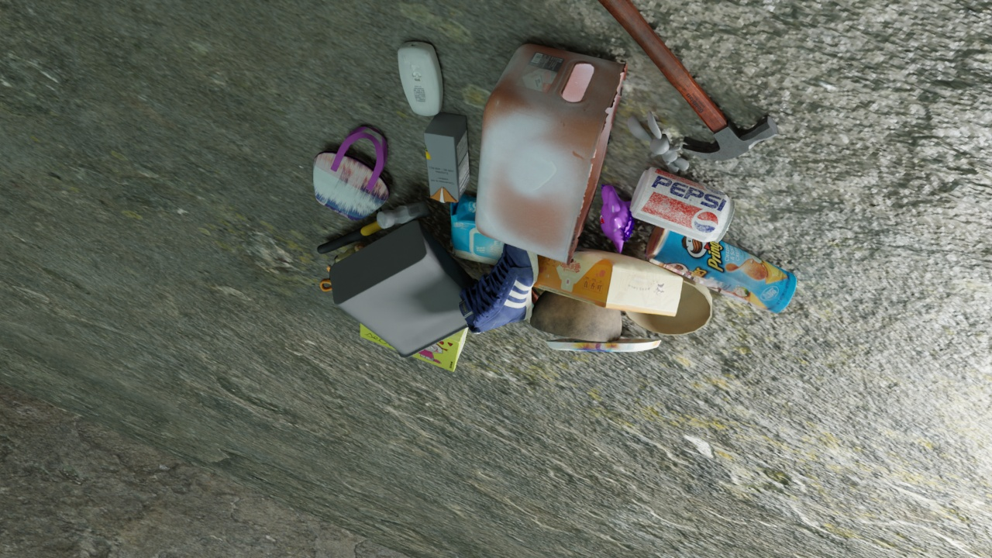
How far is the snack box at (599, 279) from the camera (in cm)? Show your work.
Endpoints: (537, 263), (681, 291)
Actual span ≈ 23.2 cm
Span in pixels = sqrt((681 - 537)^2 + (291 - 263)^2) = 147 px
Focal length ≈ 710 px
Distance from the camera = focal length * actual span / span in pixels = 710 * 23.2 / 147 = 112.1 cm
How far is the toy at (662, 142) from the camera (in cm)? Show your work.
Endpoints: (633, 116), (683, 173)
Actual span ≈ 10.7 cm
Span in pixels = sqrt((683 - 633)^2 + (173 - 116)^2) = 76 px
Distance from the camera = focal length * actual span / span in pixels = 710 * 10.7 / 76 = 100.0 cm
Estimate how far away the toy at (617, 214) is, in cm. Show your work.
Endpoints: (617, 192), (617, 251)
Actual span ≈ 9.1 cm
Span in pixels = 251 - 192 = 59 px
Distance from the camera = focal length * actual span / span in pixels = 710 * 9.1 / 59 = 109.5 cm
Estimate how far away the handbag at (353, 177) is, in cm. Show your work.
Endpoints: (358, 126), (358, 220)
Actual span ≈ 15.9 cm
Span in pixels = 220 - 126 = 94 px
Distance from the camera = focal length * actual span / span in pixels = 710 * 15.9 / 94 = 120.1 cm
